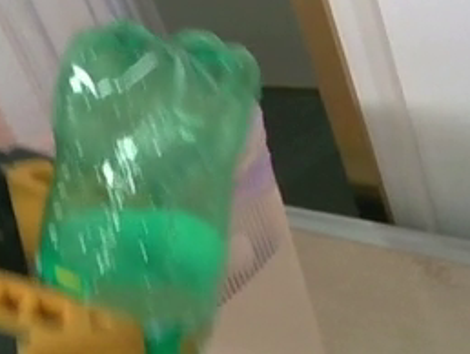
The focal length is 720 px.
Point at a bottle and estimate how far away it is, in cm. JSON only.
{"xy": [152, 112], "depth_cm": 20.2}
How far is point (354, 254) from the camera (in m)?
0.85
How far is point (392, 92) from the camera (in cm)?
84.3
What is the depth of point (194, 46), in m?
0.22
